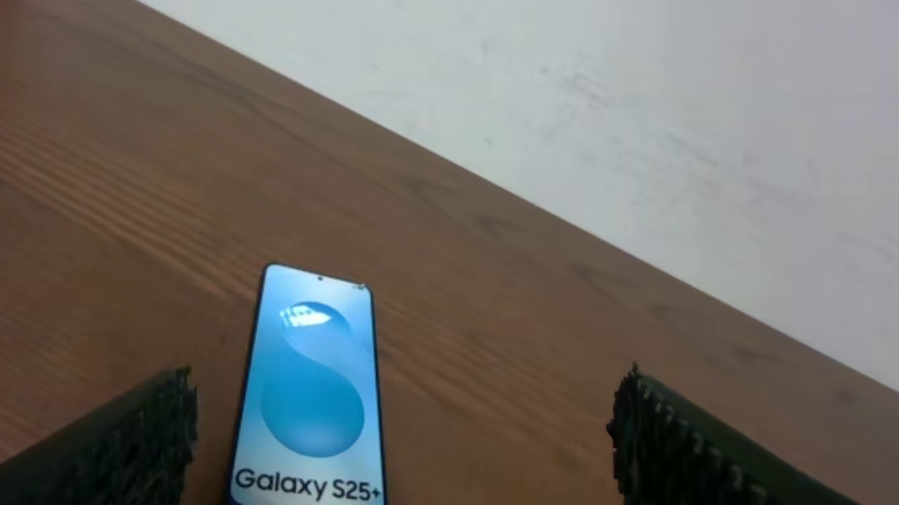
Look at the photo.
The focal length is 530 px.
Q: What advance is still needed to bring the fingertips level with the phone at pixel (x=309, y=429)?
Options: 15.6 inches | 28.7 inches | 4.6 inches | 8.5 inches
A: 4.6 inches
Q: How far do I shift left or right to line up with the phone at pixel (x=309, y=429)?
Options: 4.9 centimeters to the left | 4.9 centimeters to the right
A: 4.9 centimeters to the left
